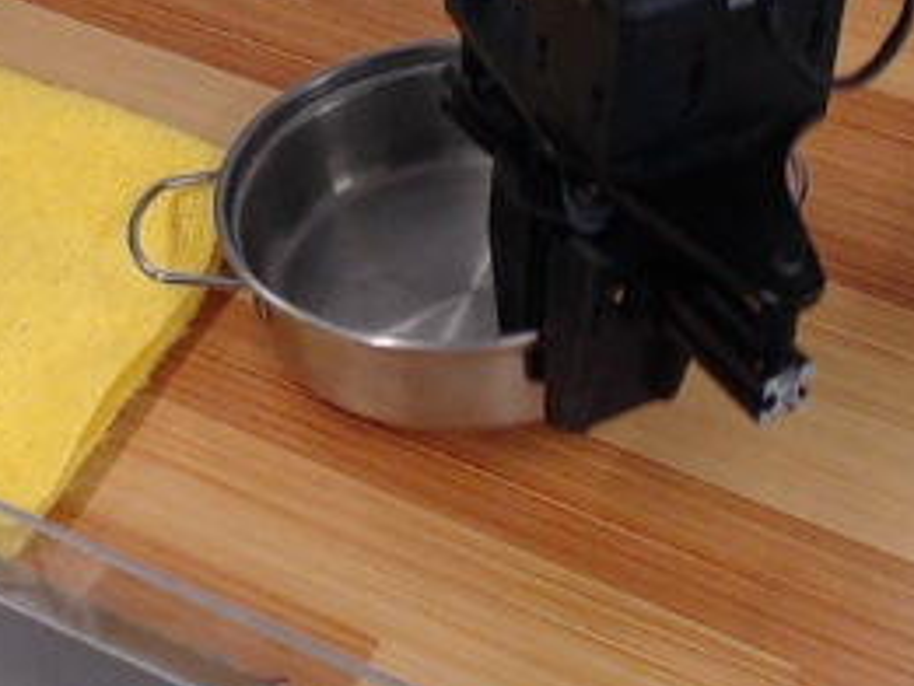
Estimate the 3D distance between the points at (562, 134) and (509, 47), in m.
0.028
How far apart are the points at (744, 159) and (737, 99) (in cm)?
1.0
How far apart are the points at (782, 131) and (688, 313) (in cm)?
3.6
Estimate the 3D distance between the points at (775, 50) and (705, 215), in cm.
3.2
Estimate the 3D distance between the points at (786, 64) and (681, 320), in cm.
4.7
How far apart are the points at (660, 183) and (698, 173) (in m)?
0.007
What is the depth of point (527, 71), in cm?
38.2
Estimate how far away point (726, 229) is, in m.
0.346
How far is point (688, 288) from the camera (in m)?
0.361
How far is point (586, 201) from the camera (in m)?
0.383
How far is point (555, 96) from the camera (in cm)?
36.7
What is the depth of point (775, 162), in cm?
35.9
